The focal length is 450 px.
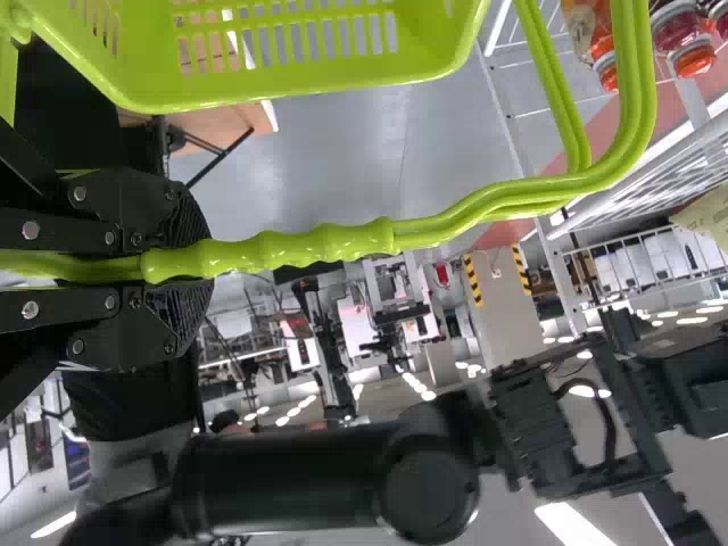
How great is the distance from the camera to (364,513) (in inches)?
13.29

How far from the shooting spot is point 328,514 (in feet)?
1.127

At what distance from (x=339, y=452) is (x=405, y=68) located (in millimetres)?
299

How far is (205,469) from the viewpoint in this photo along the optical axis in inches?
14.15

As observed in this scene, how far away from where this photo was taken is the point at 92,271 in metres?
0.154

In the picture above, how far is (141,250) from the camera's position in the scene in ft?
0.537

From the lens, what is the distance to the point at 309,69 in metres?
0.330

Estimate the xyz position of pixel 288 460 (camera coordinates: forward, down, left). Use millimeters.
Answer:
(355, 153, 60)

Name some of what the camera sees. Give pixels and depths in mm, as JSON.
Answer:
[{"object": "basket handle", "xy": [330, 243], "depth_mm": 175}]

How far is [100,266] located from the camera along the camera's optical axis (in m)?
0.155

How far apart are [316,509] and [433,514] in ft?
0.294

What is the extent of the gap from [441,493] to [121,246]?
278mm

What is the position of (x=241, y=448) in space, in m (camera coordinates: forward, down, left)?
(0.369, 0.150, 0.101)

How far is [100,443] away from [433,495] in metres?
1.209

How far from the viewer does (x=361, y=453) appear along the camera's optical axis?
0.349 m
